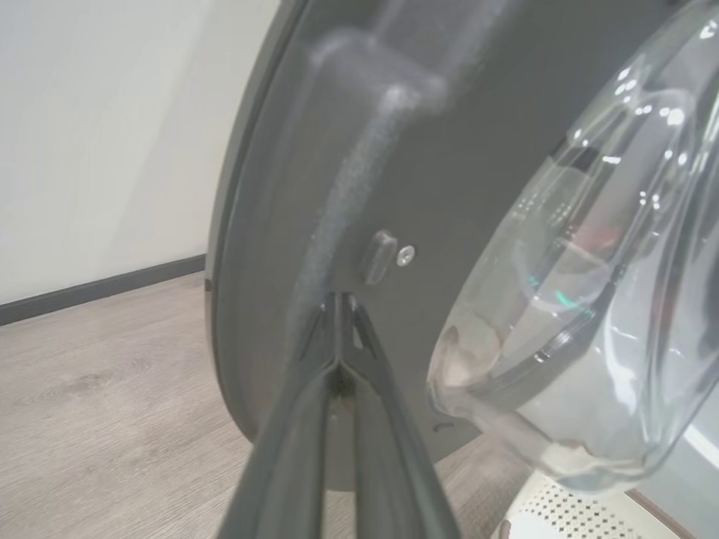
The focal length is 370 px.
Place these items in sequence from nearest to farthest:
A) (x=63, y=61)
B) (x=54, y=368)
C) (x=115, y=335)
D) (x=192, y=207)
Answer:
(x=63, y=61) → (x=54, y=368) → (x=115, y=335) → (x=192, y=207)

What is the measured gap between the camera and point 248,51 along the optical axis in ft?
2.383

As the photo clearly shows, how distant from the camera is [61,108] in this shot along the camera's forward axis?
60.0 cm

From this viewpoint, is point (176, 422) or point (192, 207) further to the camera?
point (192, 207)

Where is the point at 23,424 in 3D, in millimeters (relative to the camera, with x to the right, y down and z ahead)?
(-549, 253, 556)

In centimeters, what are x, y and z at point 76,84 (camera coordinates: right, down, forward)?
(-47.1, -31.1, 59.6)

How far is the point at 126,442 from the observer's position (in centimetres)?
56.4

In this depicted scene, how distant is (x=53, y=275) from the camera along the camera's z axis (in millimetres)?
733

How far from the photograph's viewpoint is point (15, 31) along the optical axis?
515 mm

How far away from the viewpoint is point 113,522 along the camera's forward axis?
0.471 meters

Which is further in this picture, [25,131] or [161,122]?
[161,122]

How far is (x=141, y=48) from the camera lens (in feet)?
2.039

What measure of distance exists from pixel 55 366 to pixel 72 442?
7.04 inches

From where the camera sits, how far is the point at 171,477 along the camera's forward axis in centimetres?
53.2

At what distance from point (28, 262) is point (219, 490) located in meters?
0.588

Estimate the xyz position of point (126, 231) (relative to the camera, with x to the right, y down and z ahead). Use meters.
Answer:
(-0.500, -0.082, 0.778)

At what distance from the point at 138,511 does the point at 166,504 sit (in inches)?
1.49

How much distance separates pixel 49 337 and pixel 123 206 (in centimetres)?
30.5

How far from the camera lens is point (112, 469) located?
0.526 meters

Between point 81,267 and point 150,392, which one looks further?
point 81,267

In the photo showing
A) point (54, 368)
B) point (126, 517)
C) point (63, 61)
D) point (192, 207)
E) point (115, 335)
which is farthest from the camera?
point (192, 207)

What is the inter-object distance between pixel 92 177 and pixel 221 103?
11.34 inches

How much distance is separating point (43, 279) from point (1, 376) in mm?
205
